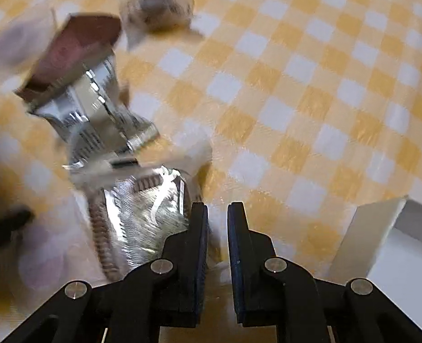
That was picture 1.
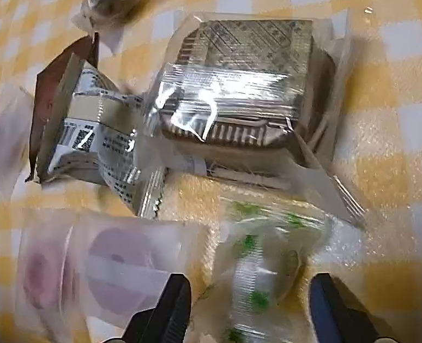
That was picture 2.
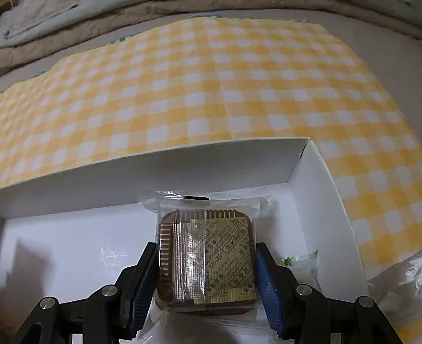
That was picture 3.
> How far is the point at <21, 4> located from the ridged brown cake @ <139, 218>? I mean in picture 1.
The distance from the point at <21, 4> to the ridged brown cake @ <139, 218> is 24.1 centimetres.
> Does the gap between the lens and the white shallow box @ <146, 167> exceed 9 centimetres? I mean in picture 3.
yes
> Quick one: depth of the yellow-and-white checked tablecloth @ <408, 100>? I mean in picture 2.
Measured from the camera, the yellow-and-white checked tablecloth @ <408, 100> is 11.0 centimetres away.
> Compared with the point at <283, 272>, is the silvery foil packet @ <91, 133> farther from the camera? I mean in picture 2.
yes
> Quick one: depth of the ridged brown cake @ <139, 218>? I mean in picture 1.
The distance between the lens and the ridged brown cake @ <139, 218> is 13.3 centimetres.
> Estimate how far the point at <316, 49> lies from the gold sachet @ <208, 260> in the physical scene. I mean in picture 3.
Taking depth into account, the gold sachet @ <208, 260> and the point at <316, 49> are 34.7 centimetres apart.
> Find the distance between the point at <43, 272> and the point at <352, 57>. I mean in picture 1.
The actual distance between the point at <43, 272> and the point at <352, 57> is close to 26.0 centimetres.
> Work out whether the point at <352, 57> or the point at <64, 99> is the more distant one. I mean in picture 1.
From the camera's viewpoint, the farther of the point at <352, 57> and the point at <64, 99> is the point at <352, 57>.
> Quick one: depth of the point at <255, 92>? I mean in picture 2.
The z-distance from the camera to the point at <255, 92> is 11.0 centimetres.
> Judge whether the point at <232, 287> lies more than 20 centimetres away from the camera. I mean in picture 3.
no
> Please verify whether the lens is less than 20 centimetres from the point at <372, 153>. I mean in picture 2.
yes
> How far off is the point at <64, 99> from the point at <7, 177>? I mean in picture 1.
The distance separating the point at <7, 177> and the point at <64, 99> is roughly 7.9 centimetres.
